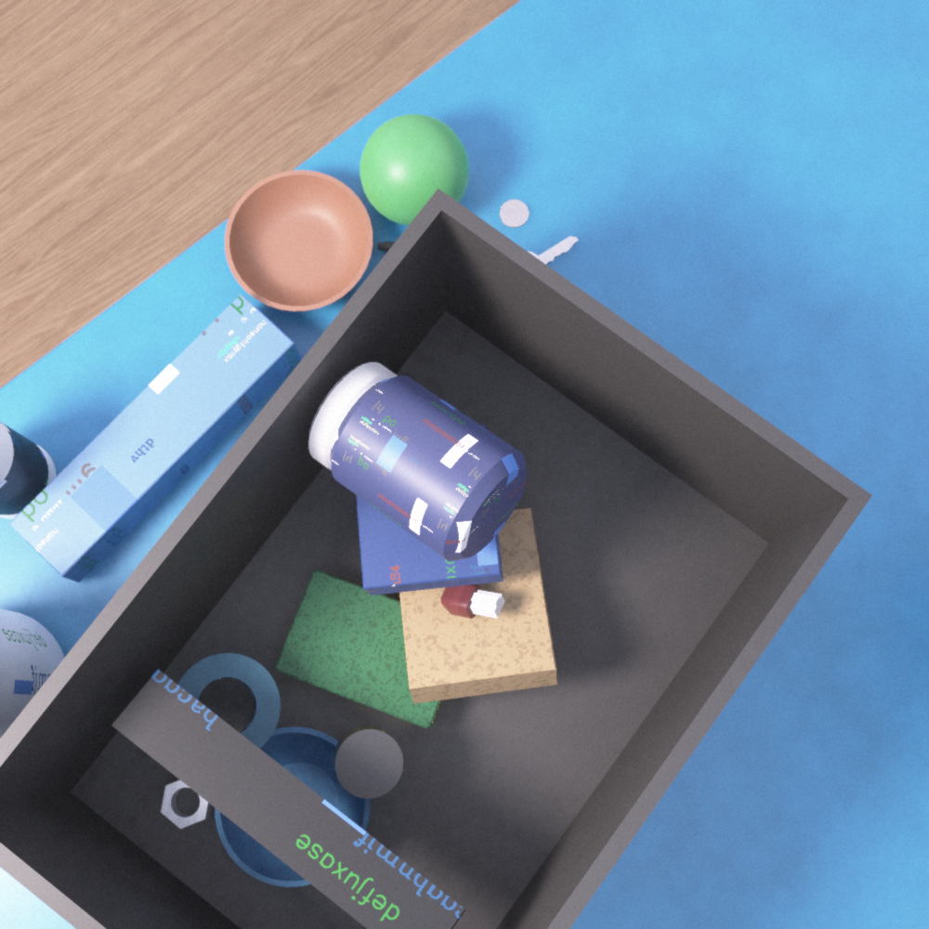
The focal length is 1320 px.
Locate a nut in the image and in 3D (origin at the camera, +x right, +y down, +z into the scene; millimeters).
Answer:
(176, 814), at (-164, 199, 753)

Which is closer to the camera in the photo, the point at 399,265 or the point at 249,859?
the point at 399,265

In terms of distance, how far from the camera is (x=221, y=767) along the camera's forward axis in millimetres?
657

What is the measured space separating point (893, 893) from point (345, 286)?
48.1 centimetres

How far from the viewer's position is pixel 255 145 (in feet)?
5.192

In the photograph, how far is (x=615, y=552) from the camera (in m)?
0.794

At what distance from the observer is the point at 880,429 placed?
81.2 cm

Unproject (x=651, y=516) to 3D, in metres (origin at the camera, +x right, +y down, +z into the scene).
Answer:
(0.113, 0.031, 0.799)

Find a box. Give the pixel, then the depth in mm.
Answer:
(281, 811), 652 mm

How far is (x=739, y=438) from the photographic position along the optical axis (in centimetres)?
66.0

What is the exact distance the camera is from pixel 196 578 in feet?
2.309

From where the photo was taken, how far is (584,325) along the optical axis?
2.190ft

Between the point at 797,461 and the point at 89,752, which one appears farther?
the point at 89,752

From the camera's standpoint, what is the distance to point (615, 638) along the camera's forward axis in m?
0.785

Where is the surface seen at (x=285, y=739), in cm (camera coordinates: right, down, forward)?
(-10.2, 15.6, 75.2)

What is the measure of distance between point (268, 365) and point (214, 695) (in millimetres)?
197

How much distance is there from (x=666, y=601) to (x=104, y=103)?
110.5 cm

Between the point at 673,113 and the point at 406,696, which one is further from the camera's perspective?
the point at 673,113

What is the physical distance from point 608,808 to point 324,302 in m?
0.342
